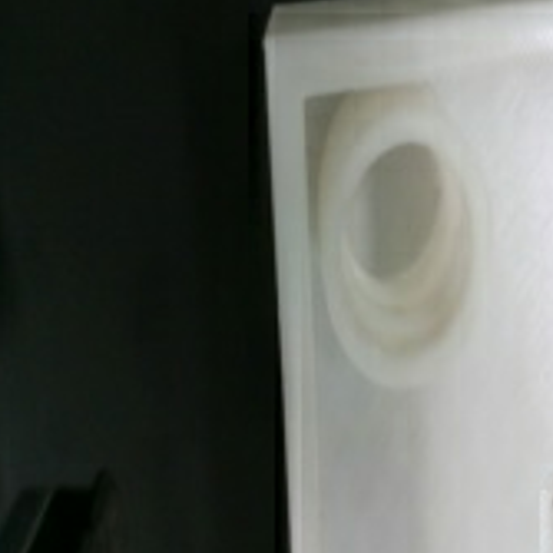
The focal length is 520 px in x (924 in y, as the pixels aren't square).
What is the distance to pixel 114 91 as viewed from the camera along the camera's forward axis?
0.414ft

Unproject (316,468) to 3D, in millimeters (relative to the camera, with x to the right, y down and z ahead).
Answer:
(11, 30, 146)

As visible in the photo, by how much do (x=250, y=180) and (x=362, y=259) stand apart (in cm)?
3.0

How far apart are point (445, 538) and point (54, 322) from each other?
112 mm

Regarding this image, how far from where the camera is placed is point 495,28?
11.8cm

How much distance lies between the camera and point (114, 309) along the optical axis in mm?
138

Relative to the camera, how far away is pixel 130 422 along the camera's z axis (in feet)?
0.477

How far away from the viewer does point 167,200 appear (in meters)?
0.131

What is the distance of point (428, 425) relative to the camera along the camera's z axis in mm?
142

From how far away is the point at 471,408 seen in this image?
14.1 centimetres

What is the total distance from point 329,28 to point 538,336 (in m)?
0.072

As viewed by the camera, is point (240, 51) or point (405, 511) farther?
point (405, 511)

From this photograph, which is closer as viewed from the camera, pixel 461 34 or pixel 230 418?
pixel 461 34

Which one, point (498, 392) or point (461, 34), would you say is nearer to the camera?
point (461, 34)

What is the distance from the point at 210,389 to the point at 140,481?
26 mm

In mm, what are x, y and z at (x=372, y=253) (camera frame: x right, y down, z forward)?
(24, -3, 129)

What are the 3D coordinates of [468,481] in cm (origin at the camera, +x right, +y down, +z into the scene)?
(5.4, 3.2, 14.5)

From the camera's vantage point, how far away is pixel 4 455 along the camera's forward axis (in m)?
0.149

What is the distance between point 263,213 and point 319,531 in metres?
0.055

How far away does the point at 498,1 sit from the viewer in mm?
117

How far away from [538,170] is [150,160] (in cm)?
9.5
